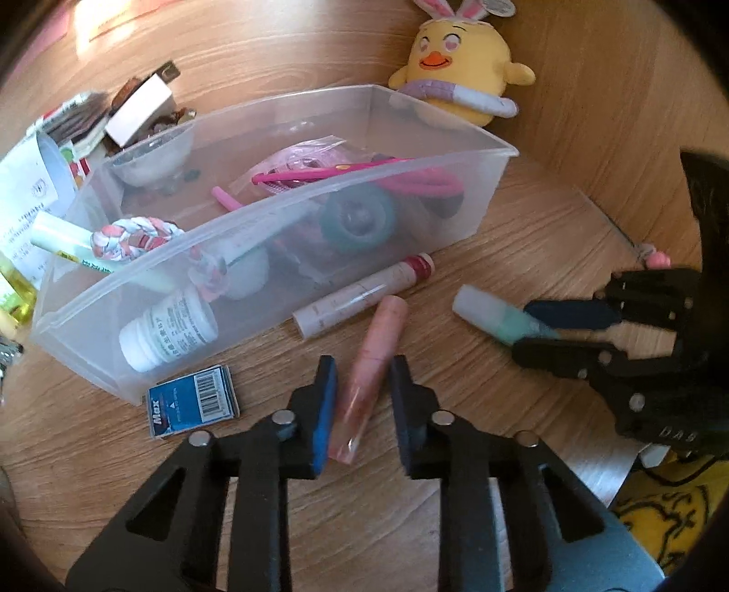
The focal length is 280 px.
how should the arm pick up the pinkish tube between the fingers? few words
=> Gently, gripping across its sides
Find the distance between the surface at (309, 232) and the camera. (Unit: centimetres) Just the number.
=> 10.4
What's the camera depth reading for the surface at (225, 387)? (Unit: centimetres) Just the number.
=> 11.2
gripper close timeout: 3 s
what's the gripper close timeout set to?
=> The gripper close timeout is 3 seconds.
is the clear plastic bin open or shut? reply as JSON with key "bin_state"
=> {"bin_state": "open"}
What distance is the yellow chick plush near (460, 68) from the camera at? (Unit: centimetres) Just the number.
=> 23.1
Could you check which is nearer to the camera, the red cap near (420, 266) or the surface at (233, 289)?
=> surface at (233, 289)
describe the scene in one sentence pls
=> Black gripper fingers reach toward small items on a wooden table, next to a clear plastic bin of odds and ends with a plush toy behind it.
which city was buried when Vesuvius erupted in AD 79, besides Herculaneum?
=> Pompeii
